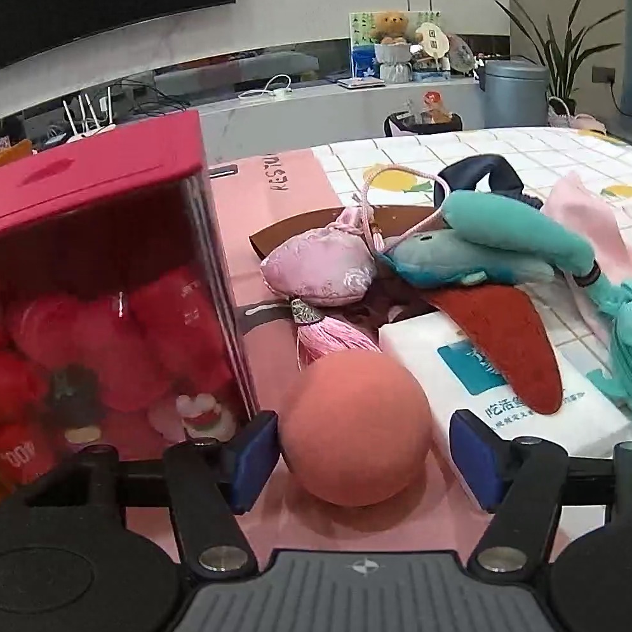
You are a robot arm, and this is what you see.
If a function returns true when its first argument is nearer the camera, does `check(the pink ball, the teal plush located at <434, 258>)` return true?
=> yes
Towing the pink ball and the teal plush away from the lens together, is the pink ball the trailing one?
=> yes
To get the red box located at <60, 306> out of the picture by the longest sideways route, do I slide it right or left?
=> right
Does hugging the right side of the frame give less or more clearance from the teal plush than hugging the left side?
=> less
